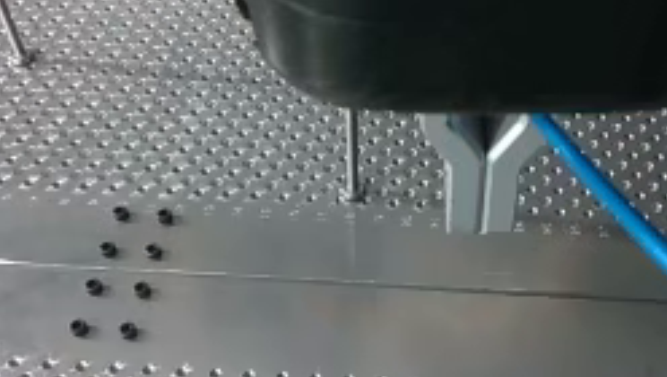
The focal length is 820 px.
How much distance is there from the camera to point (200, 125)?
645 mm

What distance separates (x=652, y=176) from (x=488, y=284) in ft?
0.536

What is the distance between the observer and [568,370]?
0.496 meters

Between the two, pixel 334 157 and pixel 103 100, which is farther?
pixel 103 100

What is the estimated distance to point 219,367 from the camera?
0.508 metres

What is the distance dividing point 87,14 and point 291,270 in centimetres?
33.4

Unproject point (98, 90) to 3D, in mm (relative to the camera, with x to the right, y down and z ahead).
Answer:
(-186, -79, 673)

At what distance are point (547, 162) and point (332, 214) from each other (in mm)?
169

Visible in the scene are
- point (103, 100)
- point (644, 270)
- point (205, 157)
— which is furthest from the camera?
point (103, 100)

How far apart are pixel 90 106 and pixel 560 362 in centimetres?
40.5

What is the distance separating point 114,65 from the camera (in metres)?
0.692

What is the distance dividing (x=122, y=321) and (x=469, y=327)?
21.8 centimetres

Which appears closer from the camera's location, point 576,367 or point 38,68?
point 576,367

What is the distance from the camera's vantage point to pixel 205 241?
572 mm

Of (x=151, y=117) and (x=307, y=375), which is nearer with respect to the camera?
(x=307, y=375)

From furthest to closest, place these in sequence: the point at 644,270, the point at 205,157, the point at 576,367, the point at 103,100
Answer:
the point at 103,100 > the point at 205,157 > the point at 644,270 > the point at 576,367

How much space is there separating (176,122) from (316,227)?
15.2 centimetres

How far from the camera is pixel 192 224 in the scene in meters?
0.582

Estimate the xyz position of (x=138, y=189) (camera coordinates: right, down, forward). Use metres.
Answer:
(-0.139, 0.001, 0.605)

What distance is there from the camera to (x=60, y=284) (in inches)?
21.79

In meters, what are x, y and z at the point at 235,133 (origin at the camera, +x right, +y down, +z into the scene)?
(-0.075, -0.043, 0.638)

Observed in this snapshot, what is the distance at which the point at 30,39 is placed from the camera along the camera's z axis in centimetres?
71.7

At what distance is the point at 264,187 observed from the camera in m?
0.602
